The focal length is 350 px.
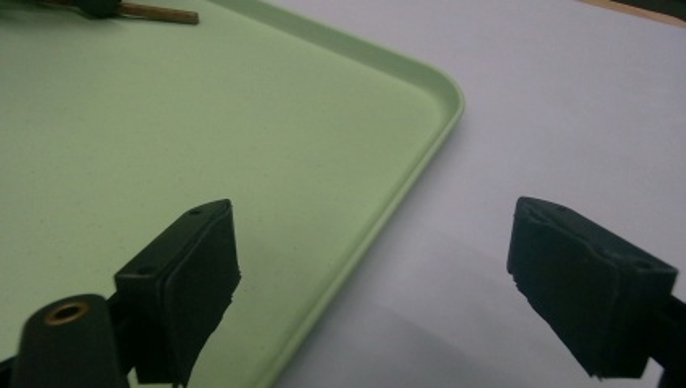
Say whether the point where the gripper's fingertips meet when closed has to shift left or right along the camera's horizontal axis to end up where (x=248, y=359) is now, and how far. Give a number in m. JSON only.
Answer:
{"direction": "left", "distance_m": 0.038}

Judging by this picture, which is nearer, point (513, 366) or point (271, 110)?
point (513, 366)

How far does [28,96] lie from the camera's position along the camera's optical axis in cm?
17.6

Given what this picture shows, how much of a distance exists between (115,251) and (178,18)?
0.174 metres

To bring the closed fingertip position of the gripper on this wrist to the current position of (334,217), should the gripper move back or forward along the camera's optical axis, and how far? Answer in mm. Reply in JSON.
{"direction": "forward", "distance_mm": 35}

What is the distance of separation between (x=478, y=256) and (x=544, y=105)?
0.420ft

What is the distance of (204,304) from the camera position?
0.244 feet

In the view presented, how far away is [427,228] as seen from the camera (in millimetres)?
149

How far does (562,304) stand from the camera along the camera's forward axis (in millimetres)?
77

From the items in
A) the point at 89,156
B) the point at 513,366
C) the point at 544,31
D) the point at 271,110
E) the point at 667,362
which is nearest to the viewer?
the point at 667,362

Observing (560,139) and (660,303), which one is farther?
(560,139)

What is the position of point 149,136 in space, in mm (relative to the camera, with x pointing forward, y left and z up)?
(166, 91, 27)

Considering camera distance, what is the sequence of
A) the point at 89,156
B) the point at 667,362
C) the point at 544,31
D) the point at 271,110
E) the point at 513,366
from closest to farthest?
the point at 667,362 < the point at 513,366 < the point at 89,156 < the point at 271,110 < the point at 544,31

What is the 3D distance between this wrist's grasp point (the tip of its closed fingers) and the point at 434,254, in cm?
4.4

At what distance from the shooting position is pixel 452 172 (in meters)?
0.172

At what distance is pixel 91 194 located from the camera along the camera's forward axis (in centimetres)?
14.3

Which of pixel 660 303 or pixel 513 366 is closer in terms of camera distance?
pixel 660 303

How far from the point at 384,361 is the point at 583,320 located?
6.3 centimetres

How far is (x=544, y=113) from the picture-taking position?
0.691ft

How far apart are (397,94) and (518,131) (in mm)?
71

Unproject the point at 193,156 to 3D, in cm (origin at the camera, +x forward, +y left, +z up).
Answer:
(16.1, 6.8, 1.7)

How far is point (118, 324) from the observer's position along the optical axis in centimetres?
6.1

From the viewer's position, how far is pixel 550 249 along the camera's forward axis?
7.9cm

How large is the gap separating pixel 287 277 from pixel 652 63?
0.313 meters

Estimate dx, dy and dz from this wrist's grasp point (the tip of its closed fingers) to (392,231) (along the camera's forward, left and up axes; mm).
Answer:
(34, -12, -9)

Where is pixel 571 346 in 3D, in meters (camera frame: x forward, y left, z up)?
(0.075, -0.049, -0.033)

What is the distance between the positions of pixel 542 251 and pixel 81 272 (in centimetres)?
14.5
